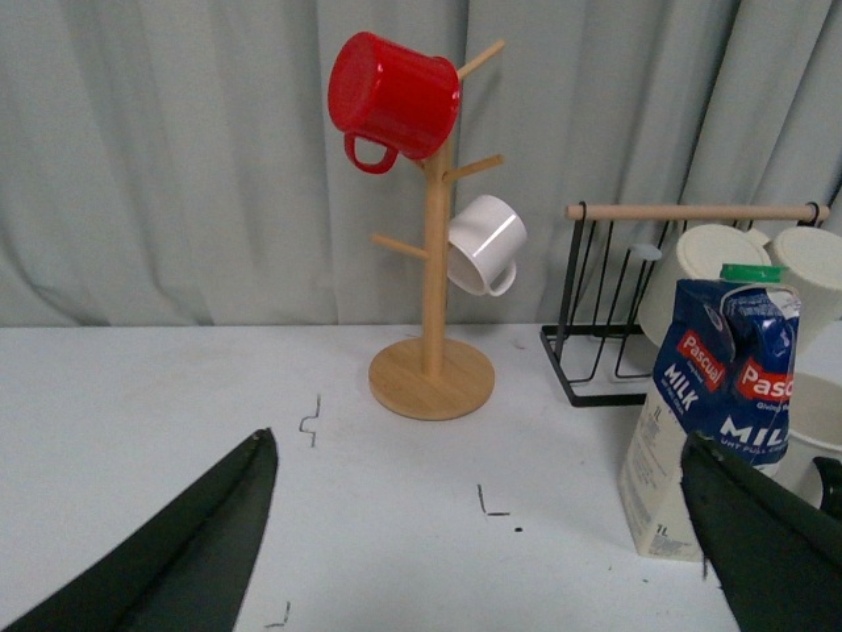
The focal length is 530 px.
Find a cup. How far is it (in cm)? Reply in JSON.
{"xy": [487, 233], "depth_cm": 45.8}
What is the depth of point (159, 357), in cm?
55.7
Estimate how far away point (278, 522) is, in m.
0.38
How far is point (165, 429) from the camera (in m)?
0.46
